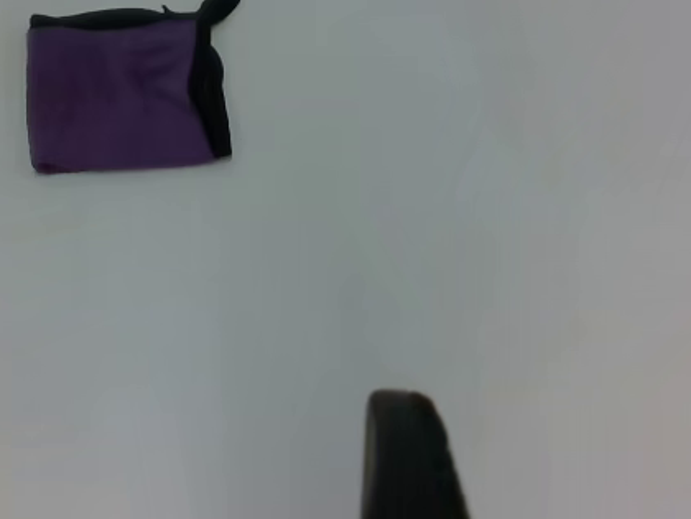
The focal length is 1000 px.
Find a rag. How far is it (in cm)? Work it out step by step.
Position in the image: (124, 93)
Edges: (27, 84), (223, 73)
Span in pixels = √((223 − 27)² + (84 − 73)²) = 196 px
True span ≈ 11.3 cm
Distance from the camera = focal length × true span / span in pixels = 1000 × 11.3 / 196 = 57.7 cm
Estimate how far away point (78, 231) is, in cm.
53.5
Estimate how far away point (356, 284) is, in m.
0.514
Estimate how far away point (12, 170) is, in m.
0.558
